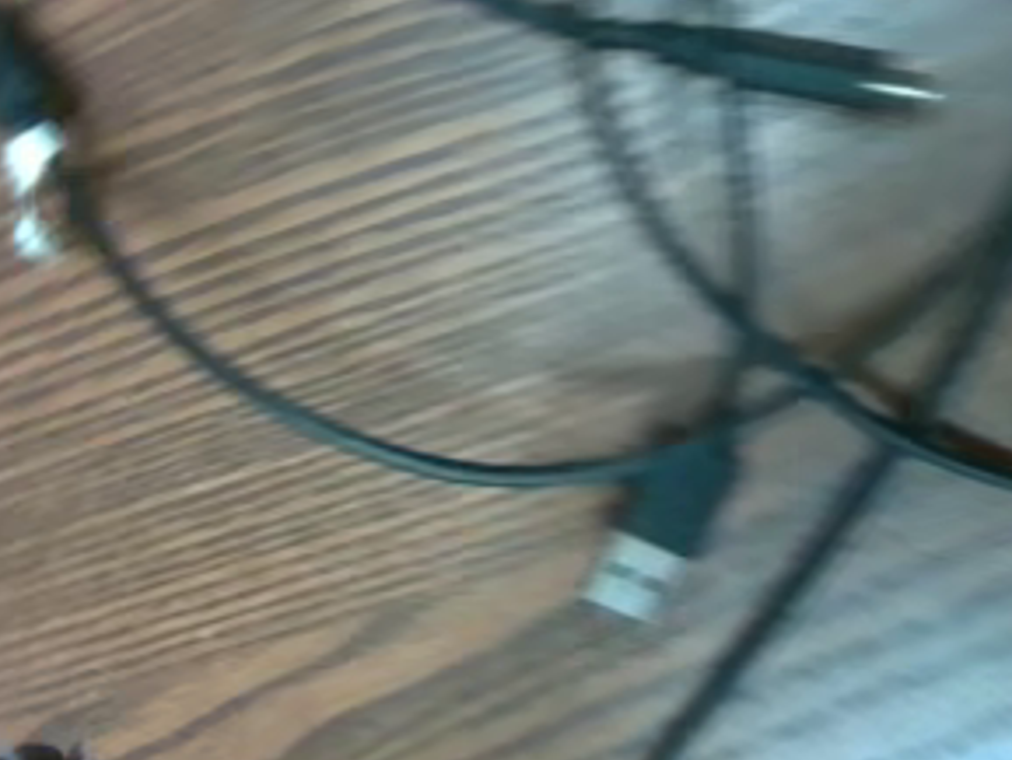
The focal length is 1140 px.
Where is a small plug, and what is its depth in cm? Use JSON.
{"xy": [660, 537], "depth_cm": 17.9}
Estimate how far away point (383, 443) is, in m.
0.19
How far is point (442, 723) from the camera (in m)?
0.20
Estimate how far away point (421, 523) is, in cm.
19.7
